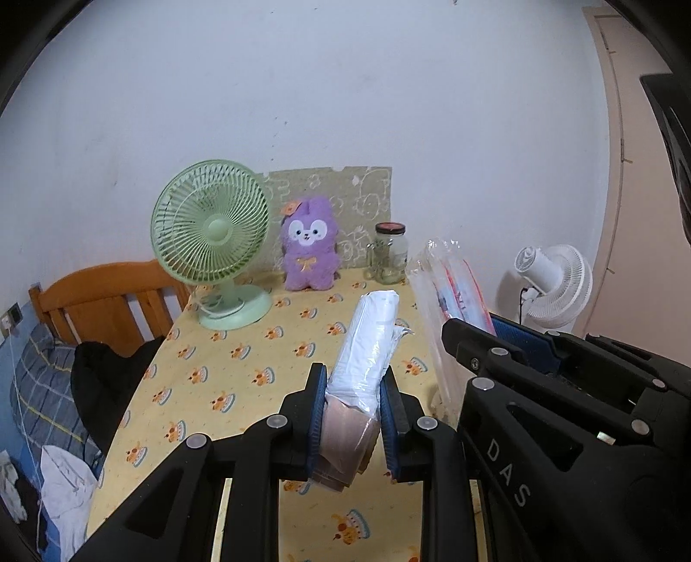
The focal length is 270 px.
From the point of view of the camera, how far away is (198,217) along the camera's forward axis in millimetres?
353

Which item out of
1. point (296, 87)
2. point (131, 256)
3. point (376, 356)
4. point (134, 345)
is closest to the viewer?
point (376, 356)

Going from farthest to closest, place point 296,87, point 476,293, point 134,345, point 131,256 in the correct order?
point 134,345, point 131,256, point 296,87, point 476,293

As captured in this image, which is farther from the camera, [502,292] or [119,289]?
[502,292]

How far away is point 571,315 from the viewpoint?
58.6 cm

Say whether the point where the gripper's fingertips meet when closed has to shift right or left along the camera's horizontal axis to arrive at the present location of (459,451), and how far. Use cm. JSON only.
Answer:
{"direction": "right", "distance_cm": 3.0}

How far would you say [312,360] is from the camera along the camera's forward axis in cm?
42.2

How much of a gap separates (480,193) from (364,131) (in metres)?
0.387

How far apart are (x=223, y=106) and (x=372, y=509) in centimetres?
81.5

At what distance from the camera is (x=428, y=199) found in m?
0.678

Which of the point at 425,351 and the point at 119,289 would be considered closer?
the point at 425,351

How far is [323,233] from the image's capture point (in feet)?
1.971

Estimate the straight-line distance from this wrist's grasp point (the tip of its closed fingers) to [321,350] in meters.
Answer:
0.322

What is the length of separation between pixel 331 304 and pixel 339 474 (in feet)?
1.622

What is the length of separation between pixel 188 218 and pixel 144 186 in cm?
40.2

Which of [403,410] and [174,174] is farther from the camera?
[174,174]

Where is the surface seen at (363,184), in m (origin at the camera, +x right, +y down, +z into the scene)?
(0.039, -0.304, 0.639)

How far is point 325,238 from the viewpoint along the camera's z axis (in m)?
0.602

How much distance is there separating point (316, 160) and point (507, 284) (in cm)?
77.6

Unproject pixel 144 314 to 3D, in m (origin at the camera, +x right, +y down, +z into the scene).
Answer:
(-0.657, 0.037, 0.674)

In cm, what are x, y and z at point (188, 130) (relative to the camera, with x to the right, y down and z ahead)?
(-40.6, -43.7, 48.0)

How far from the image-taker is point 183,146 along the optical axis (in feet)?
1.635

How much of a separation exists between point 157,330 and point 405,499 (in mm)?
851

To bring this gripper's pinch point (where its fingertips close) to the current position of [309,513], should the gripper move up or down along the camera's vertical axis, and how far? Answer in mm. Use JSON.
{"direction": "down", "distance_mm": 183}

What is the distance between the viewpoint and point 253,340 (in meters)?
0.472

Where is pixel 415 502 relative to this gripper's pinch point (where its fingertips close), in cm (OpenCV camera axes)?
(7.1, 17.6, 8.5)

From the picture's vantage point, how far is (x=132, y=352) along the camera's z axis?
73.2 centimetres
